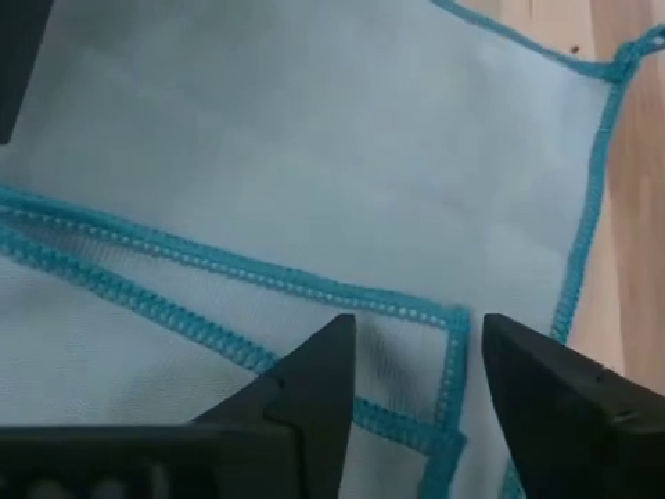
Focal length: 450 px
**Tell me how far into the scene the spot at x=190, y=164 sits, measured from the camera. Answer in inches. Digits only.**
5.2

**Tell me how far into the scene the spot at x=363, y=78 sits, measured from the camera. Answer in inches. Digits only.**
6.1

**Tell me how far into the scene the spot at x=392, y=103 sits, measured from the camera. Answer in inches. Digits only.**
6.0

